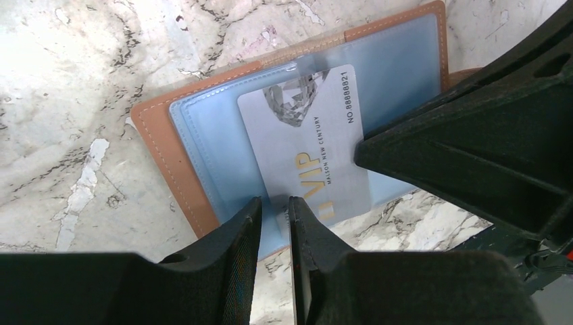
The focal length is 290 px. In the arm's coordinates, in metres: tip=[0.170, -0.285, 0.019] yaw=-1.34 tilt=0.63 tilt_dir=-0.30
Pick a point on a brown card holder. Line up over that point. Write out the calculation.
Brown card holder: at (150, 112)
Where the gripper would land: (273, 200)
Error right in the picture ≈ -0.051 m
Error up in the picture ≈ 0.048 m
Picture right, in the arm's axes = (cos(yaw), sin(yaw)) = (cos(-1.34), sin(-1.34)) = (0.229, -0.973)
Picture up, in the arm's axes = (-sin(yaw), cos(yaw)) = (0.973, 0.229)
Move = error right · picture right + error up · picture up = -0.051 · (0.229, -0.973) + 0.048 · (0.973, 0.229) = (0.035, 0.061) m
Target = tip + move = (0.170, -0.285) + (0.035, 0.061) = (0.205, -0.224) m
Distance to move = √(0.035² + 0.061²) = 0.070 m
Lined up before moving (within 0.02 m)? 0.070 ≥ 0.02, so no
